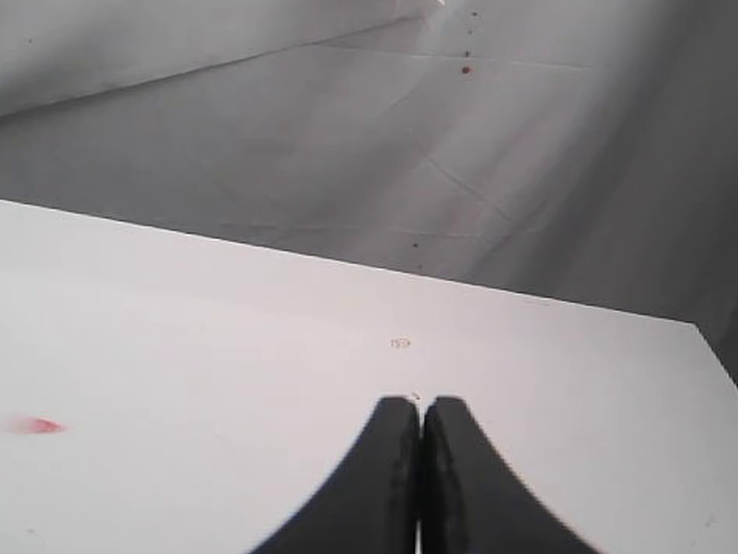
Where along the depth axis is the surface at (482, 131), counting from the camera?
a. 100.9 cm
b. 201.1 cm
a
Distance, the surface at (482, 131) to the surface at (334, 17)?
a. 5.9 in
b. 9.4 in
b
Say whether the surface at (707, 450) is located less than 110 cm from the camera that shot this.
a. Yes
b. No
a
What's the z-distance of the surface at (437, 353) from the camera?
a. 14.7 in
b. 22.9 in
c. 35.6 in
b
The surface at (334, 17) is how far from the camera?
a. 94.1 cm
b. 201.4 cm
a
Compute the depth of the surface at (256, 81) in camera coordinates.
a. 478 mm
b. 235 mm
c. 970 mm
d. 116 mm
c
